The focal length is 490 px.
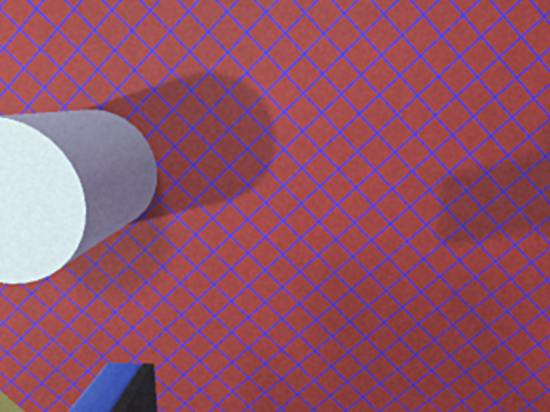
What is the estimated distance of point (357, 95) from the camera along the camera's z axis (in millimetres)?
171

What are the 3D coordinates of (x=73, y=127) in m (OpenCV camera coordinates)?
(-0.058, -0.023, 0.144)

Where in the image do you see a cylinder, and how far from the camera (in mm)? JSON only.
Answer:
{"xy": [34, 189], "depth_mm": 131}

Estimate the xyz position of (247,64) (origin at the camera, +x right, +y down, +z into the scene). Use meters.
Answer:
(-0.009, -0.050, 0.173)

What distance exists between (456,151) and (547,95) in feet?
0.118

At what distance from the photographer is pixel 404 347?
0.191 m

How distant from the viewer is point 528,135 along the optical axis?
0.551ft

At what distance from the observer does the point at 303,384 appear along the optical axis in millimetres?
199

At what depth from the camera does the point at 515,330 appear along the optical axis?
185 millimetres

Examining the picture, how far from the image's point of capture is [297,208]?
0.599ft

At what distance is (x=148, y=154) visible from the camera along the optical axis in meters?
0.179

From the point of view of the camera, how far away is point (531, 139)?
168 mm
